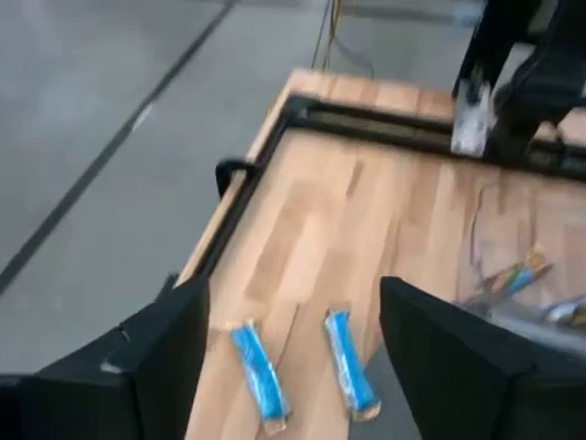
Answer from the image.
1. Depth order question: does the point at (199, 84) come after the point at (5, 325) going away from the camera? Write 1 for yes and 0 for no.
1
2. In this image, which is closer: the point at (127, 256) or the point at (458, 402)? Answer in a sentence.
Between the point at (127, 256) and the point at (458, 402), the one that comes first in depth is the point at (458, 402).
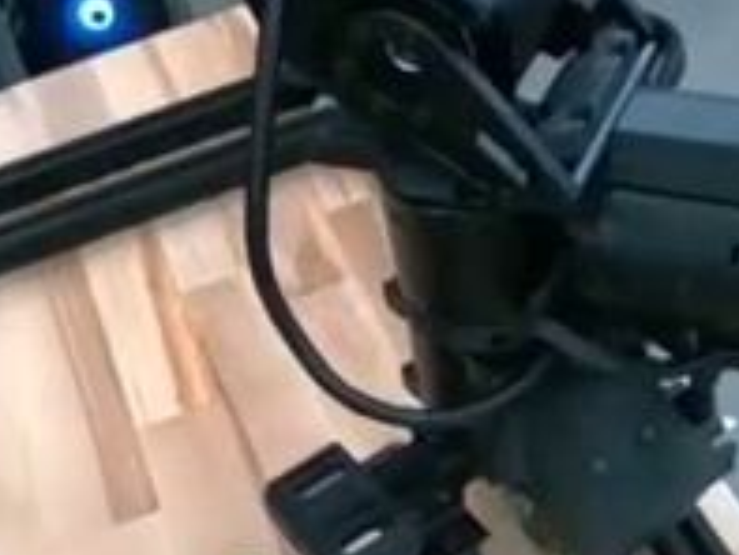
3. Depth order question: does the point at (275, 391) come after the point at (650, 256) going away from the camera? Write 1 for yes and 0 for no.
1
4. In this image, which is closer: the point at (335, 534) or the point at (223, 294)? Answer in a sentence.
Between the point at (335, 534) and the point at (223, 294), the one that comes first in depth is the point at (335, 534).
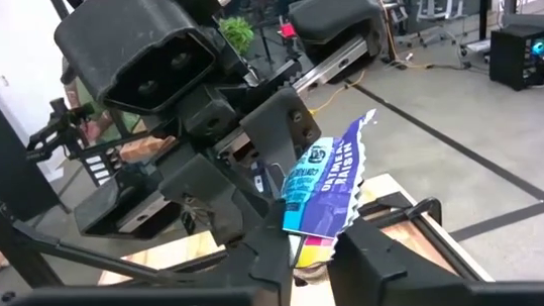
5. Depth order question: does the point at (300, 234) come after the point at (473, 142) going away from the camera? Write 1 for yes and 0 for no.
0
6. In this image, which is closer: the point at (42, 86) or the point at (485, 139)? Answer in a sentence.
Between the point at (42, 86) and the point at (485, 139), the one that comes first in depth is the point at (485, 139).
